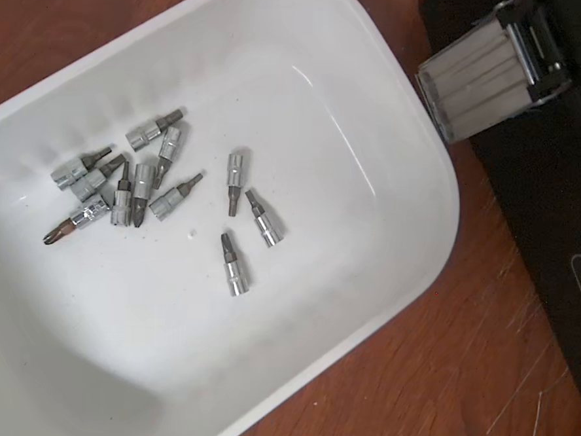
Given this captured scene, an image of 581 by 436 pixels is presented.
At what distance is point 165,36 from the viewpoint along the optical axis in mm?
207

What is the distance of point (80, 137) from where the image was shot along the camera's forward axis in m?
0.232

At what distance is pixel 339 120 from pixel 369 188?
4.2 centimetres

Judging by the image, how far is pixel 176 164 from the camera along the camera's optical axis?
0.253m

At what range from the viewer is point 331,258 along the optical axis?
0.265 m

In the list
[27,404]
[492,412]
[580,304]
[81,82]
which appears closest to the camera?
[81,82]

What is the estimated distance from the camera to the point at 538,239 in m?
0.265

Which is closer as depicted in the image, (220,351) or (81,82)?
(81,82)

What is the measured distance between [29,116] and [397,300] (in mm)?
186

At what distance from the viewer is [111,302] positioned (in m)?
0.239

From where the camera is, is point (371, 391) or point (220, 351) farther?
point (371, 391)

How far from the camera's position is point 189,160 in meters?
0.254

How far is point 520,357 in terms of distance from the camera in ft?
0.943

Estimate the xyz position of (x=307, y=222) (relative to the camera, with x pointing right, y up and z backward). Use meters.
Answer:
(0.009, -0.002, -0.265)

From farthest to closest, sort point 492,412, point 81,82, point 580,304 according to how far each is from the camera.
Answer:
point 492,412, point 580,304, point 81,82

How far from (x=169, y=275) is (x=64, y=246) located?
58mm

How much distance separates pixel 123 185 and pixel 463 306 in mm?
217

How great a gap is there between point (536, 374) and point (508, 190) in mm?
113

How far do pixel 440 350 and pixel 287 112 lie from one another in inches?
6.57

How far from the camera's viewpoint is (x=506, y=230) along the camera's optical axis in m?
0.293

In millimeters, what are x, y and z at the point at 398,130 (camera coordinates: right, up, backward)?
(54, 41, -228)

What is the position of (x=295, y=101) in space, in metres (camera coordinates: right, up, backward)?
(0.002, 0.065, -0.268)
